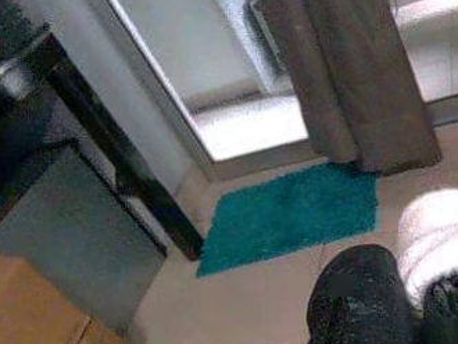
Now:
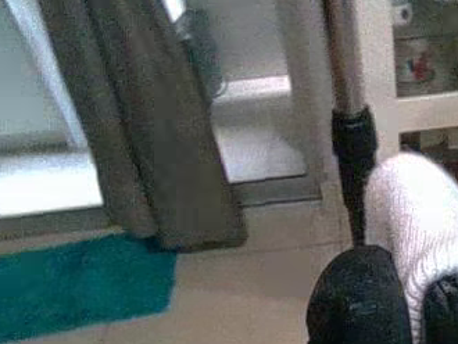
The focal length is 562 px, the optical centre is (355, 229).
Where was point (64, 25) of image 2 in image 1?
out of view
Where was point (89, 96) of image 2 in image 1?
[290, 32]
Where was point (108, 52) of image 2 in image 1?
out of view
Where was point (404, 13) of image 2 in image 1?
out of view
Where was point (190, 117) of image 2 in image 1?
[383, 38]
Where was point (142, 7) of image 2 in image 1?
out of view
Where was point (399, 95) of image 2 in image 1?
out of view
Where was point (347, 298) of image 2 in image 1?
on the gripper
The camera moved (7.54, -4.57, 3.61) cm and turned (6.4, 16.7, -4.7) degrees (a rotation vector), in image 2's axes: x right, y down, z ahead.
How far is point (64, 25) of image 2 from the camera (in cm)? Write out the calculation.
In image 1: out of view, so can't triangulate
Estimated depth ≈ 100.6 cm
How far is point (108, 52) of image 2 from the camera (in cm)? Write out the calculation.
In image 1: out of view, so can't triangulate
Estimated depth ≈ 103.4 cm
